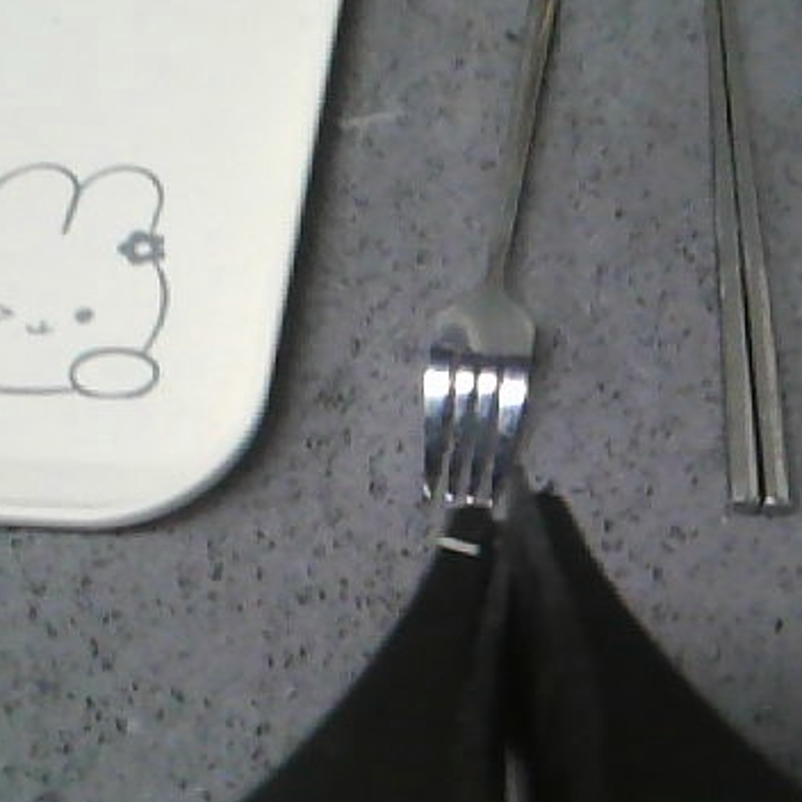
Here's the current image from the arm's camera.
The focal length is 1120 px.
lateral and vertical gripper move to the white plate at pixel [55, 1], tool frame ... Left by 14 cm, then up by 3 cm
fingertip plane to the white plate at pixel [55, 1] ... 25 cm
